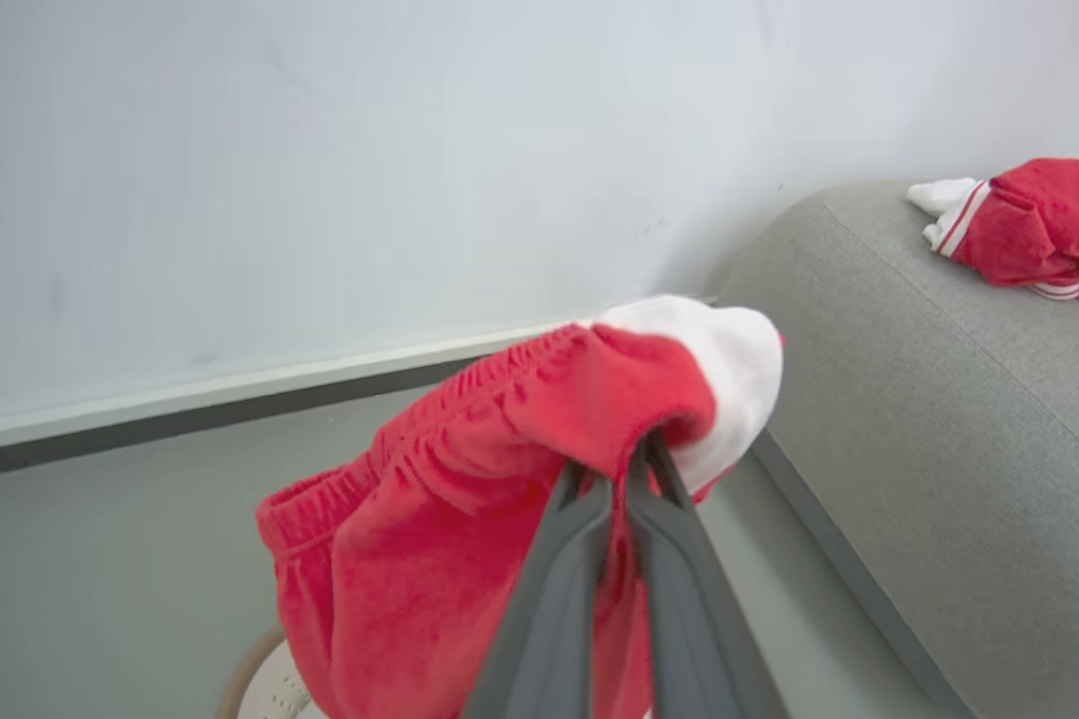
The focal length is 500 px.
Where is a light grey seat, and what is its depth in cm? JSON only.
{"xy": [1019, 433], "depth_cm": 38.1}
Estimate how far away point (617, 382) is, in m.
0.096
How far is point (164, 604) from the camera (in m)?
0.430
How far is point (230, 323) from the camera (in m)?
0.467
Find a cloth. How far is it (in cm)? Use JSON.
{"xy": [1060, 227], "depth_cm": 37.8}
